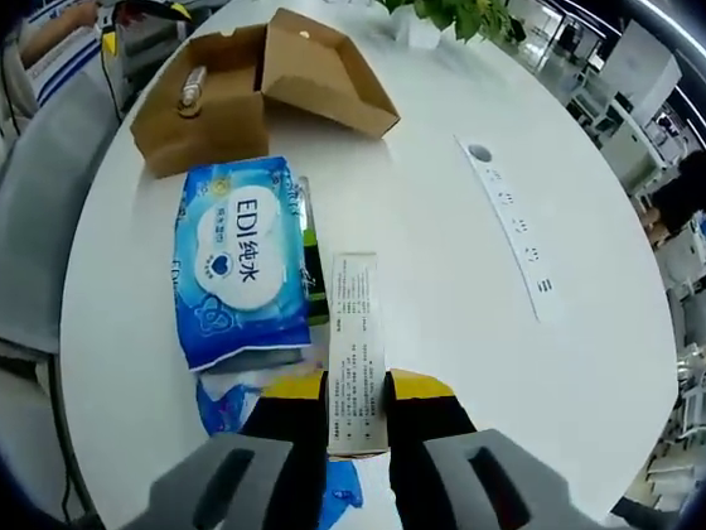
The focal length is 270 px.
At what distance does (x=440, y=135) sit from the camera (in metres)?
0.340

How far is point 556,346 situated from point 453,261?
0.169 meters

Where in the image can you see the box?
(256,83)

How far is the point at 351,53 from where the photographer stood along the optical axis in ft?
1.172

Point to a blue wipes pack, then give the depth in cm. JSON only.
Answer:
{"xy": [241, 260], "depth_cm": 19.1}

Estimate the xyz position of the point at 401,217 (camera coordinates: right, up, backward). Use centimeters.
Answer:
(5.0, 4.9, -27.0)

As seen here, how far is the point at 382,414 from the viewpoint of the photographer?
103 mm

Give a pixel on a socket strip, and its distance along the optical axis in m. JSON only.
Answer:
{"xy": [513, 222], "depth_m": 0.291}

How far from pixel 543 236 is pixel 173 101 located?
56.6 centimetres

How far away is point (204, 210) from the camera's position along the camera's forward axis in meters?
0.206

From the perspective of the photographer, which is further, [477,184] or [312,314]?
[477,184]

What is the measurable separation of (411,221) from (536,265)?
0.171 meters

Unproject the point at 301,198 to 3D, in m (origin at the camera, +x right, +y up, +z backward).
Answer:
(-0.052, 0.067, -0.262)

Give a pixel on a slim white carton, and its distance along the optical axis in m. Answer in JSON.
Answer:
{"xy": [354, 337], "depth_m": 0.129}

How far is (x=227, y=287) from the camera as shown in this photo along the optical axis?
0.182 meters

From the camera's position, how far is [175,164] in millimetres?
245

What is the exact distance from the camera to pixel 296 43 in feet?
1.040

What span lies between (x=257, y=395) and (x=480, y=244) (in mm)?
259

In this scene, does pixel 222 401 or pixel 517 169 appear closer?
pixel 222 401

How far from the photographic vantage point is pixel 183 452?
152 millimetres

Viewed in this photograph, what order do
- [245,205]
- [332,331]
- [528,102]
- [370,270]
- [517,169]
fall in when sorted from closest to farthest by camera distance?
[332,331] < [370,270] < [245,205] < [517,169] < [528,102]
